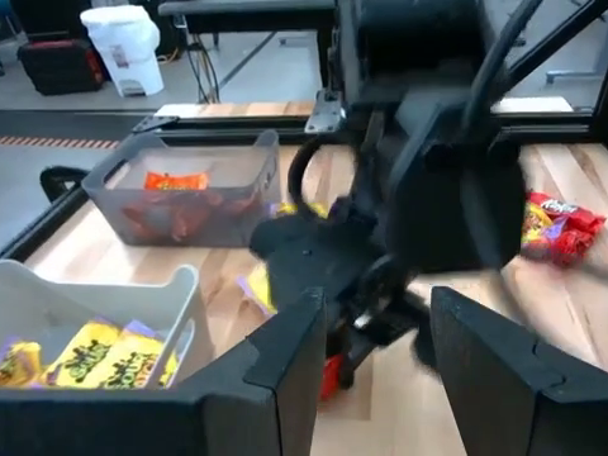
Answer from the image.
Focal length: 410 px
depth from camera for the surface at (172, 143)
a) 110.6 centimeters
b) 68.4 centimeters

b)

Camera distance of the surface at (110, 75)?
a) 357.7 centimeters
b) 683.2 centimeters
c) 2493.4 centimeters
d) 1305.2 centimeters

a)

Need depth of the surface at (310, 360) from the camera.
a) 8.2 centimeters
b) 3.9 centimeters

a)

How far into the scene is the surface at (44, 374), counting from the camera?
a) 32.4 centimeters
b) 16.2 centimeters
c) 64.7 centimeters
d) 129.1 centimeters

a)

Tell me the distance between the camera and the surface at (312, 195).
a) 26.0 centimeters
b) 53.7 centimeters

b)

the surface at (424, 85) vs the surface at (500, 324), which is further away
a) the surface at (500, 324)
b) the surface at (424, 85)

b)

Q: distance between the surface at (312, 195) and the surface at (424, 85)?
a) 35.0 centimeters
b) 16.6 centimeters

a)

